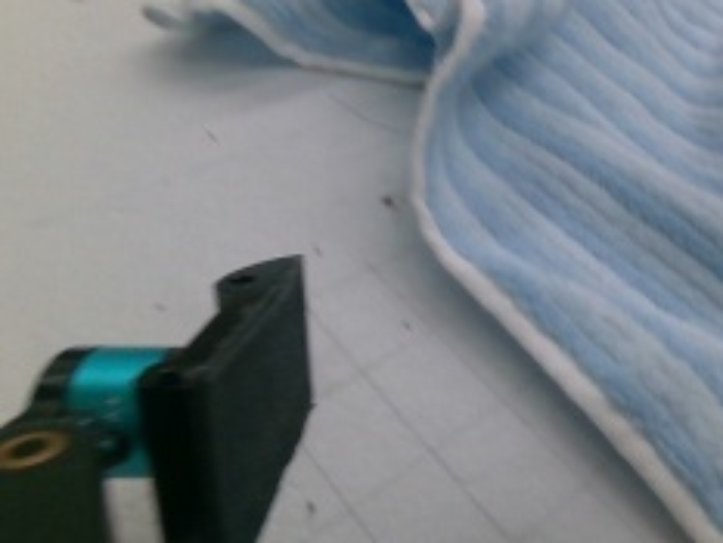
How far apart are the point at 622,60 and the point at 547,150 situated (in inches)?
2.52

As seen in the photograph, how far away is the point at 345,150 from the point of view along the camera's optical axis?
20.3 centimetres

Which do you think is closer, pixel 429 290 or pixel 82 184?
pixel 429 290

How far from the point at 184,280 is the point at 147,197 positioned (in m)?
0.033

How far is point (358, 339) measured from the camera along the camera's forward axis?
0.154 metres

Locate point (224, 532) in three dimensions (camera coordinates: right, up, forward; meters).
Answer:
(-0.014, -0.027, 0.073)

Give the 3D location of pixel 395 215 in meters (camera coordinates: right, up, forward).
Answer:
(0.010, 0.015, 0.184)

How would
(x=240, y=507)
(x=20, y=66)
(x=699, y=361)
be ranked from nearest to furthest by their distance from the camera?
(x=240, y=507) < (x=699, y=361) < (x=20, y=66)

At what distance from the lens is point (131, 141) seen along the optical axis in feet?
0.662

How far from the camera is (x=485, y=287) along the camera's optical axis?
0.158 metres

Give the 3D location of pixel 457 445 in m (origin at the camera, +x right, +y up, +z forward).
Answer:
(0.020, -0.035, 0.135)

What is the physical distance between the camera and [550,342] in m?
0.149

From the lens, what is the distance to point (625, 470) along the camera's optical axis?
0.131 meters

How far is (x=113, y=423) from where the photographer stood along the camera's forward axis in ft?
0.255

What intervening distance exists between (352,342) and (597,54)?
155mm

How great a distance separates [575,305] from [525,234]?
3.0 centimetres

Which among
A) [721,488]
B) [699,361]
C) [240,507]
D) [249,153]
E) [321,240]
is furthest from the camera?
[249,153]

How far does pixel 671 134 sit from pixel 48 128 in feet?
0.628

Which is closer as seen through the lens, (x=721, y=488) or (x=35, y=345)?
(x=721, y=488)

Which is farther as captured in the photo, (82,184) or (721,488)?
(82,184)

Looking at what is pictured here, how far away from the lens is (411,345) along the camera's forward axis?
15.2 cm

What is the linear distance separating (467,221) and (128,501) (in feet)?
0.361

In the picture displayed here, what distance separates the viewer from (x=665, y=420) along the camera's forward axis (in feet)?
0.452
